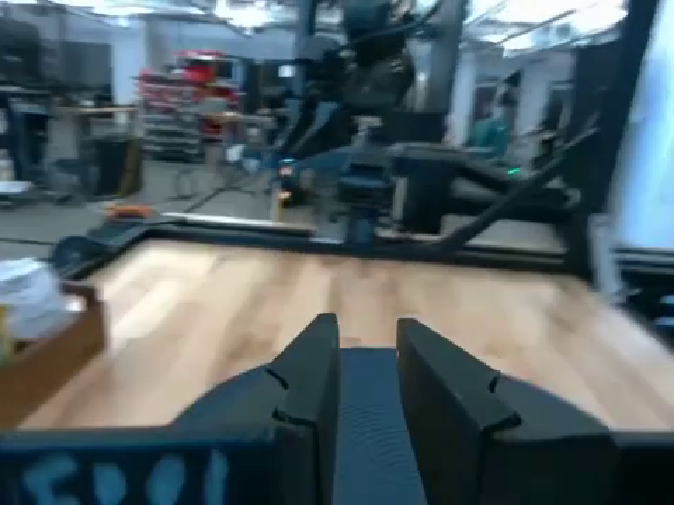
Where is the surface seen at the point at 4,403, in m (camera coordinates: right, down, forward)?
(-0.221, 0.101, 0.297)

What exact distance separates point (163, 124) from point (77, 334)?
12.572 feet

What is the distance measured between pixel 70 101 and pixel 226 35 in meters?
1.323

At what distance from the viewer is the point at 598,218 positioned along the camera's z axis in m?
0.688

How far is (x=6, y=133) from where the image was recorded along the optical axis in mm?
3269

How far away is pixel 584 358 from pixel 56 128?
13.078 feet

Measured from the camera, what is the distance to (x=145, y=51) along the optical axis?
3.632 m

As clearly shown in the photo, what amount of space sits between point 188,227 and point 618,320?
1.727 ft

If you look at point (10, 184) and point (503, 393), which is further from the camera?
point (10, 184)

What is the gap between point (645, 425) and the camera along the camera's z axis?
0.333 metres

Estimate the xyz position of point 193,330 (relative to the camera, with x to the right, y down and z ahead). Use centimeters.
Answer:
(-12.7, 6.9, 39.8)

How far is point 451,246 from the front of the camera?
0.630m

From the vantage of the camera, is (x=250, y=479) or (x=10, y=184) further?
(x=10, y=184)

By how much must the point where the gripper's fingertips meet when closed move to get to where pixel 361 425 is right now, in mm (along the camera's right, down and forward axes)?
(8, 98, 198)

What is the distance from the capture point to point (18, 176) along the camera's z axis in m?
3.378

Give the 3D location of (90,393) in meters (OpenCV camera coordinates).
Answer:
(-0.174, 0.100, 0.317)

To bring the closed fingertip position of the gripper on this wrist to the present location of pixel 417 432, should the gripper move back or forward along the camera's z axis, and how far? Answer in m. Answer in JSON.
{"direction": "back", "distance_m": 0.022}

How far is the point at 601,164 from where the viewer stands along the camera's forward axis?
0.686 metres

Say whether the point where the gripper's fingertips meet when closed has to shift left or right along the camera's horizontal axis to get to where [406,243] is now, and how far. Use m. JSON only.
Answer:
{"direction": "right", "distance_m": 0.088}

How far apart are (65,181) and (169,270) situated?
3.447 m

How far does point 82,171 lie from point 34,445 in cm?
385.6

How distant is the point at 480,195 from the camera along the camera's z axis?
756 mm

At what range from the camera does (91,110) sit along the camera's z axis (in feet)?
11.573

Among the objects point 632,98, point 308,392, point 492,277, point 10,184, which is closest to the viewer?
point 308,392

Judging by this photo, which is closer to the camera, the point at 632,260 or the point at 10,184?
the point at 632,260

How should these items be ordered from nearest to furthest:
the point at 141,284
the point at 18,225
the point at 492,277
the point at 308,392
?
the point at 308,392 → the point at 141,284 → the point at 492,277 → the point at 18,225

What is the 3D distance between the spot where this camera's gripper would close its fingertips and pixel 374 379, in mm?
256
